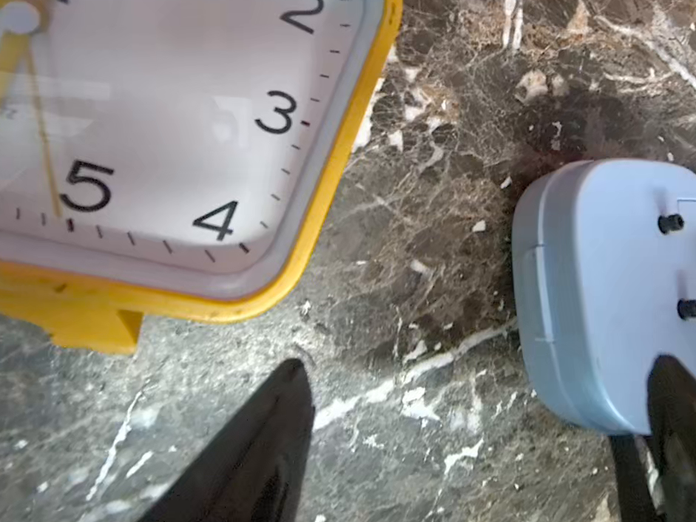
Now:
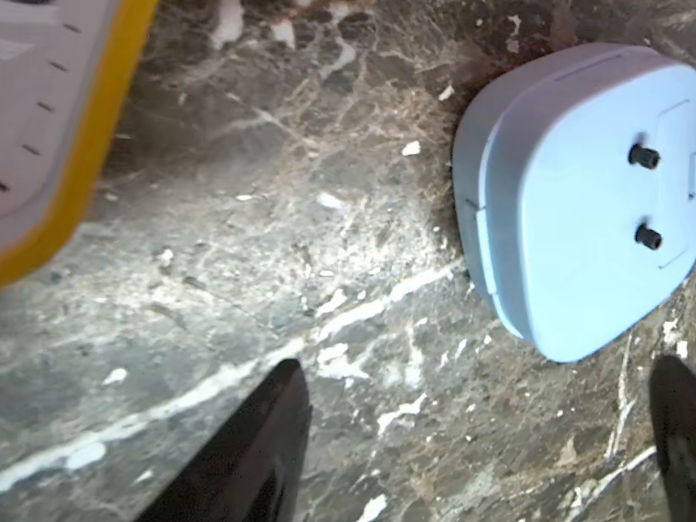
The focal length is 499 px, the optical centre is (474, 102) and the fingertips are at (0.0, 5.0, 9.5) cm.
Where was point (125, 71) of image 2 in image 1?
[334, 175]
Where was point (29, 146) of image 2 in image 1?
[263, 222]
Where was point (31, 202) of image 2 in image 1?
[261, 259]
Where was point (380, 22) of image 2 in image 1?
[461, 130]
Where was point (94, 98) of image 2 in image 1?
[317, 192]
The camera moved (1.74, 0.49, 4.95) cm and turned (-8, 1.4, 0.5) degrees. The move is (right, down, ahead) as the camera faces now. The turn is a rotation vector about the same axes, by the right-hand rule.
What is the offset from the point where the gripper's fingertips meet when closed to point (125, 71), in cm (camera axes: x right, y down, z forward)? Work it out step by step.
Same point in image 1: (334, 175)
Lens distortion: small
With the camera's turn undone = (334, 175) rotated by (8, -1.4, -0.5) degrees = (323, 106)
Disparity in x = 323 - 125 = 198 px
Pixels from centre = 323 - 474 = -151 px
Depth = (focal length * move right - pixels from centre * move ahead) / disparity = (499 * 1.74 - (-151) * 4.95) / 198 = (868.26 - (-747.45)) / 198 = 1615.71 / 198 = 8.2 cm
Right of the camera = (x - centre x) * depth / focal length = (125 - 474) * 8.2 / 499 = -5.7 cm
Down from the camera = (y - centre y) * depth / focal length = (71 - 102) * 8.2 / 499 = -0.5 cm
Offset = (right, down, depth) - fingertips = (-5.7, -0.5, 8.2) - (0.0, 5.0, 9.5) = (-5.7, -5.5, -1.3) cm
Would closing now pinch that exact spot? no
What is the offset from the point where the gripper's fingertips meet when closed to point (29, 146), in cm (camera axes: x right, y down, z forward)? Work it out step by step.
Same point in image 1: (263, 222)
Lens distortion: small
With the camera's turn undone = (263, 222) rotated by (8, -1.4, -0.5) degrees = (254, 153)
Disparity in x = 254 - 29 = 225 px
Pixels from centre = 254 - 474 = -220 px
Depth = (focal length * move right - pixels from centre * move ahead) / disparity = (499 * 1.74 - (-220) * 4.95) / 225 = (868.26 - (-1089)) / 225 = 1957.26 / 225 = 8.7 cm
Right of the camera = (x - centre x) * depth / focal length = (29 - 474) * 8.7 / 499 = -7.8 cm
Down from the camera = (y - centre y) * depth / focal length = (146 - 102) * 8.7 / 499 = 0.8 cm
Offset = (right, down, depth) - fingertips = (-7.8, 0.8, 8.7) - (0.0, 5.0, 9.5) = (-7.8, -4.2, -0.8) cm
Would closing now pinch that exact spot? no
